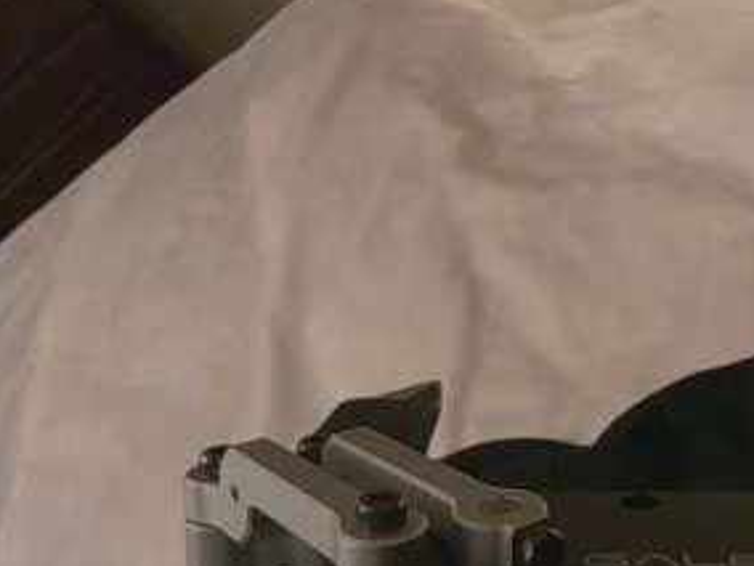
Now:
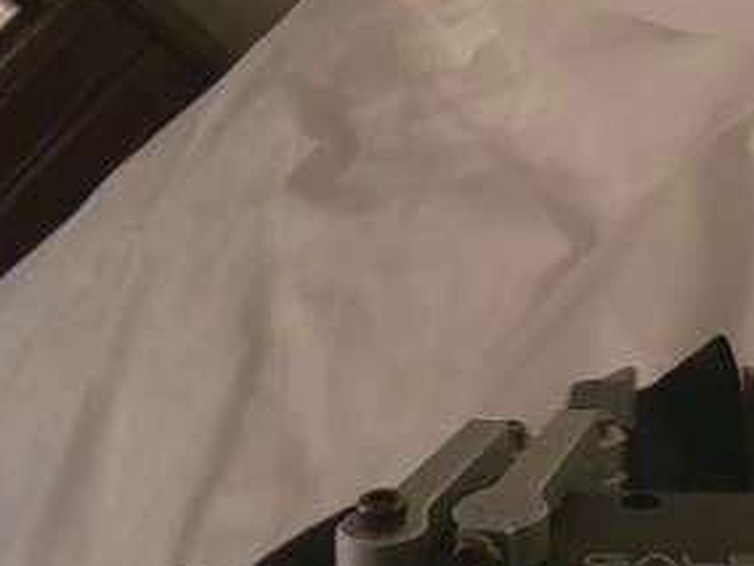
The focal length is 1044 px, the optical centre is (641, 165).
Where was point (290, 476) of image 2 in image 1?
[544, 380]
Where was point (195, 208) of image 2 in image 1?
[333, 179]
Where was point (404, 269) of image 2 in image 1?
[608, 234]
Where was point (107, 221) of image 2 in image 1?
[164, 186]
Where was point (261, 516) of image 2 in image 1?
[533, 403]
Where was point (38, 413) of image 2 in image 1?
[189, 346]
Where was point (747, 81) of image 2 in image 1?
out of view
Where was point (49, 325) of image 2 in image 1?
[139, 276]
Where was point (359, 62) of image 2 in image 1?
[459, 64]
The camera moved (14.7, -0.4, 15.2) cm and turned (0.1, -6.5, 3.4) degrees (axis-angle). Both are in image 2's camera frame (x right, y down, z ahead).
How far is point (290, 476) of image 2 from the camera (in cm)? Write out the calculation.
In image 1: (544, 380)
Lens distortion: small
Corrected for the turn = (544, 380) rotated by (-0.1, 6.5, -3.4) degrees = (676, 383)
Shift in x = 676 - 290 = 386 px
Pixels from centre = 676 - 641 = 35 px
Depth = (focal length * move right - pixels from centre * move ahead) / shift = (1044 * 14.7 - 35 * 15.2) / 386 = (15346.8 - 532) / 386 = 14814.8 / 386 = 38.4 cm
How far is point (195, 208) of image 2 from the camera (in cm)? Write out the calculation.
In image 1: (333, 179)
Lens distortion: small
Corrected for the turn = (333, 179) rotated by (-0.1, 6.5, -3.4) degrees = (459, 195)
Shift in x = 459 - 195 = 264 px
Pixels from centre = 459 - 641 = -182 px
Depth = (focal length * move right - pixels from centre * move ahead) / shift = (1044 * 14.7 - (-182) * 15.2) / 264 = (15346.8 - (-2766.4)) / 264 = 18113.2 / 264 = 68.6 cm
